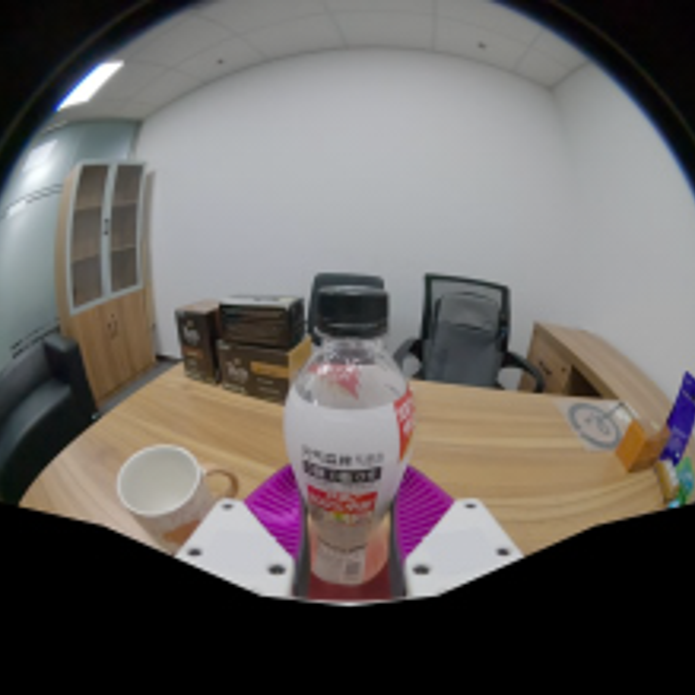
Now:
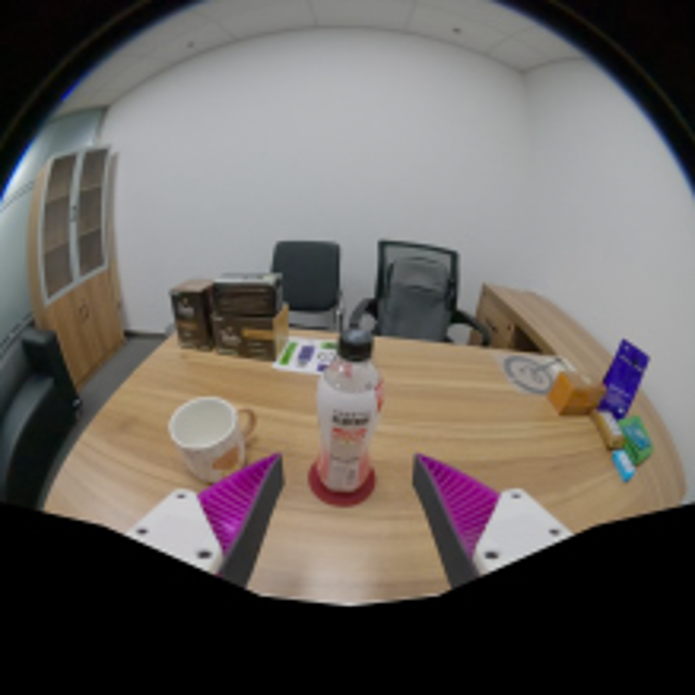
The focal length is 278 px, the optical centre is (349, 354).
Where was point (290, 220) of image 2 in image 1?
[331, 252]
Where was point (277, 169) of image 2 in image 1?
[317, 197]
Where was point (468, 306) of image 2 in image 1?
[519, 347]
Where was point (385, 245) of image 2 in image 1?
[432, 280]
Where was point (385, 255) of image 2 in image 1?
[432, 290]
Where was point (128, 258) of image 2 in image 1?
[163, 281]
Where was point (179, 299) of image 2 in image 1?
[183, 321]
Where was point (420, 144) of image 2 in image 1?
[463, 171]
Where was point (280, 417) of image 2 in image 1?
hidden
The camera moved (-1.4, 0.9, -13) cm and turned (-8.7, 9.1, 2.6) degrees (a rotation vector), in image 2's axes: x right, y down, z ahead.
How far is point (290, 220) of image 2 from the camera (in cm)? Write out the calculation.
Same point in image 1: (331, 252)
Lens distortion: too large to triangulate
Depth by eye ≈ 156.4 cm
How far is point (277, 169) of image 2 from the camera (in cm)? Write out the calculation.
Same point in image 1: (317, 197)
Lens distortion: too large to triangulate
Depth by eye ≈ 139.0 cm
